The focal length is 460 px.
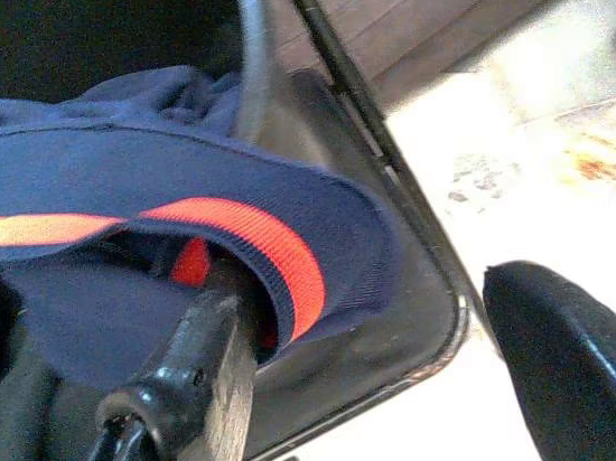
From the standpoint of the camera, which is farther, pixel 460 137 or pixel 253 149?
pixel 460 137

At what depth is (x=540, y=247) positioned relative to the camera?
0.691m

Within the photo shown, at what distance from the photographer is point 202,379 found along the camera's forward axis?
2.43 inches

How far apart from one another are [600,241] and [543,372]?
70.8cm

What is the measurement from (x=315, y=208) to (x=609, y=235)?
28.18 inches

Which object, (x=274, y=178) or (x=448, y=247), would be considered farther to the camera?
(x=448, y=247)

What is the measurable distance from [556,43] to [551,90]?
9.5 cm

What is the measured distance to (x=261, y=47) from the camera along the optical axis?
0.557ft

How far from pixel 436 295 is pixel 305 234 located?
32.8 centimetres

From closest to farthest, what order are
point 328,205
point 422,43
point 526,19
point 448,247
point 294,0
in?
point 328,205 → point 294,0 → point 448,247 → point 422,43 → point 526,19

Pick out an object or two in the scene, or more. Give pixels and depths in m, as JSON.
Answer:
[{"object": "red-orange striped hem", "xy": [233, 236], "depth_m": 0.086}]

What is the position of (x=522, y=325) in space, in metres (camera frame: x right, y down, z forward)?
(0.041, 0.018, 0.086)

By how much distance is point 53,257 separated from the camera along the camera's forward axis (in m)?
0.123

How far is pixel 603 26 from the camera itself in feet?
2.473

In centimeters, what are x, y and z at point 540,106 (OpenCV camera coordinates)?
(38.2, -20.3, 74.3)

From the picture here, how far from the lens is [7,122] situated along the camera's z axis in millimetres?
205

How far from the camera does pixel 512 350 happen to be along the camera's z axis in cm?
9.2

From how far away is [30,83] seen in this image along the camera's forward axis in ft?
1.132
